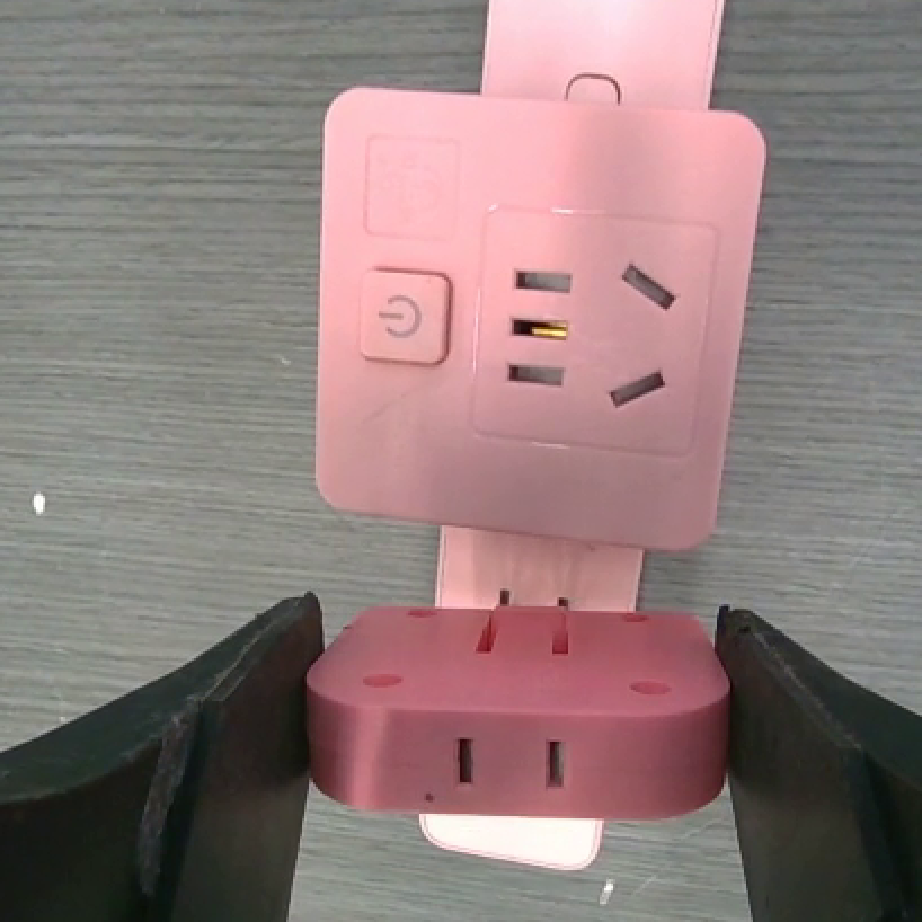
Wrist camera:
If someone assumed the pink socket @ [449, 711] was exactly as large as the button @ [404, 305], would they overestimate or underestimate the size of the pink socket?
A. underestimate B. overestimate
A

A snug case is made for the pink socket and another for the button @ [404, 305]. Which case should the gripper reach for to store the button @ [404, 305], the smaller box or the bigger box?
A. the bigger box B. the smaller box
B

